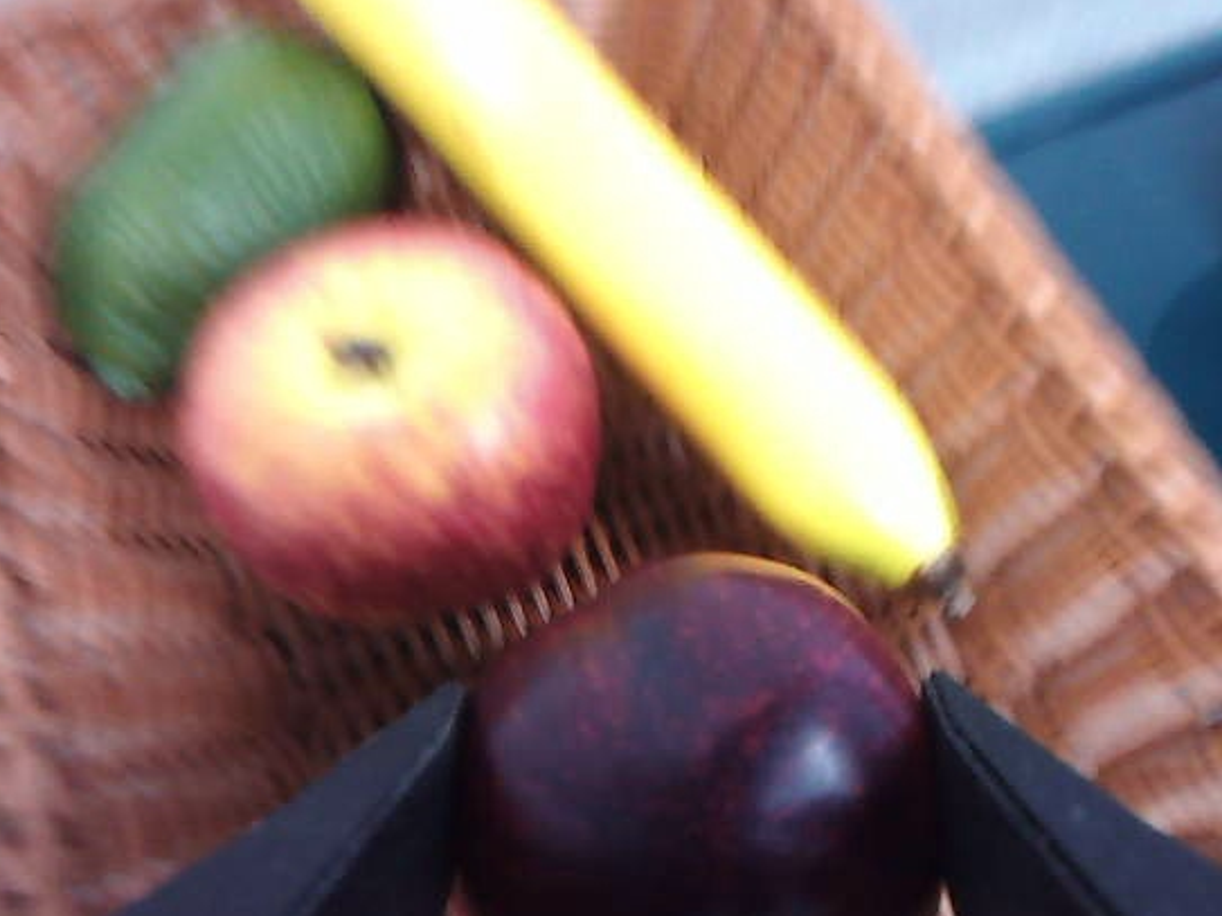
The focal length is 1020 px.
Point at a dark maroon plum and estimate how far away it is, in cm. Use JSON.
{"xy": [696, 770], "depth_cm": 9.4}
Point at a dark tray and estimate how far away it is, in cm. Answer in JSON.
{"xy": [1175, 174], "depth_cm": 27.1}
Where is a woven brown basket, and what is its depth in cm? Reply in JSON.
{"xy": [151, 698], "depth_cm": 17.6}
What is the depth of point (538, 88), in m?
0.208
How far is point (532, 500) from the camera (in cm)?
17.3
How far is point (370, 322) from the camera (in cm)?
16.9
